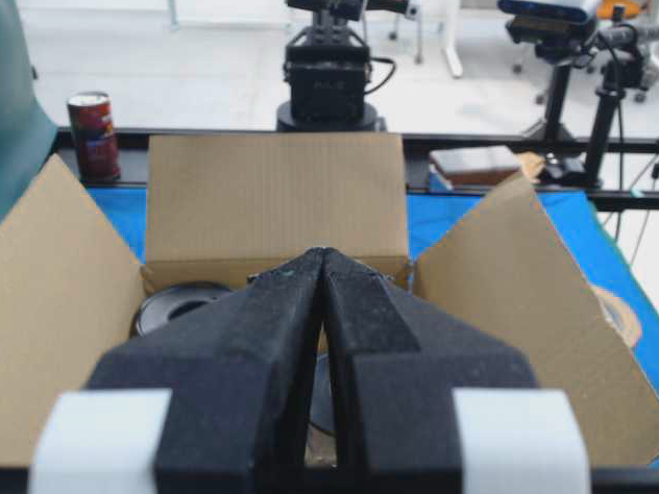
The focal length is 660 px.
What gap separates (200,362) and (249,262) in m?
0.442

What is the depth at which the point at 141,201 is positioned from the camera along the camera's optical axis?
0.806 m

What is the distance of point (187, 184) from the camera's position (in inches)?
20.48

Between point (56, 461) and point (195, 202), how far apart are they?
0.464 metres

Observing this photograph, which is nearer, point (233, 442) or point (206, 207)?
point (233, 442)

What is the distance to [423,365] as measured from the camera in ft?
0.251

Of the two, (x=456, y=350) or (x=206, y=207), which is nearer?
(x=456, y=350)

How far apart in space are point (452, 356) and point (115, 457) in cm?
3.9

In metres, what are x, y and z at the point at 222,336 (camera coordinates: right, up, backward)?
(-0.014, -0.011, -0.085)

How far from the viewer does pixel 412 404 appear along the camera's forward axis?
71mm

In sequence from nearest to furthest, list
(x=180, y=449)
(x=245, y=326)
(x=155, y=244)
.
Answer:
1. (x=180, y=449)
2. (x=245, y=326)
3. (x=155, y=244)

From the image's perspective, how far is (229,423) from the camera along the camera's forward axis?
0.067 m

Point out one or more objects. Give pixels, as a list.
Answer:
- red can [91,133]

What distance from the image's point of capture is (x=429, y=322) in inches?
3.76

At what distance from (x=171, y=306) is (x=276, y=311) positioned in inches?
15.34

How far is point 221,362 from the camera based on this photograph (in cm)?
7.5

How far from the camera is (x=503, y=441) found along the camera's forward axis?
0.066 meters

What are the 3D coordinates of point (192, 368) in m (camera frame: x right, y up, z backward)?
(-0.015, -0.014, -0.074)
